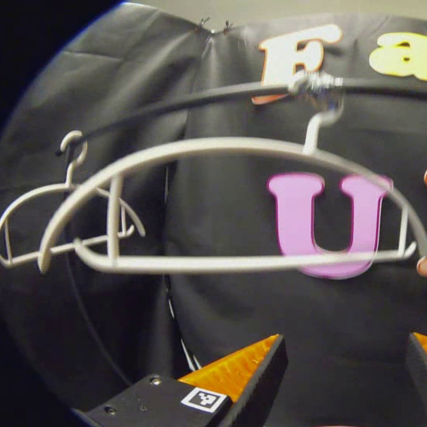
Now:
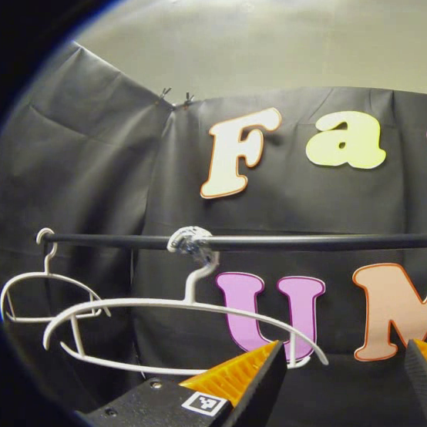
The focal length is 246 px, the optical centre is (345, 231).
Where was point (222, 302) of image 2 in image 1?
[275, 210]
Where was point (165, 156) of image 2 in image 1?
[206, 73]
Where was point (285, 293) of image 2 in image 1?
[348, 194]
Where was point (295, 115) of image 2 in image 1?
[352, 33]
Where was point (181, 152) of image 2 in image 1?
[225, 68]
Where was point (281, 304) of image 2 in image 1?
[343, 208]
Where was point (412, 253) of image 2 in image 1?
out of view
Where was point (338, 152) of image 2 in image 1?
[403, 64]
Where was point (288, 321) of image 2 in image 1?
[350, 226]
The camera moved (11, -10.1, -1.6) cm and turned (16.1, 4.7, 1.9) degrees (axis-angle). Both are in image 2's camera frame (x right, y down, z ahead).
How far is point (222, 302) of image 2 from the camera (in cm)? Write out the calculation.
Same point in image 1: (275, 210)
Lens distortion: too large to triangulate
Estimated depth ≈ 54.0 cm
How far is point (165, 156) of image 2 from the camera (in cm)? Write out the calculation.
Same point in image 1: (206, 73)
Lens distortion: too large to triangulate
Estimated depth ≈ 57.2 cm
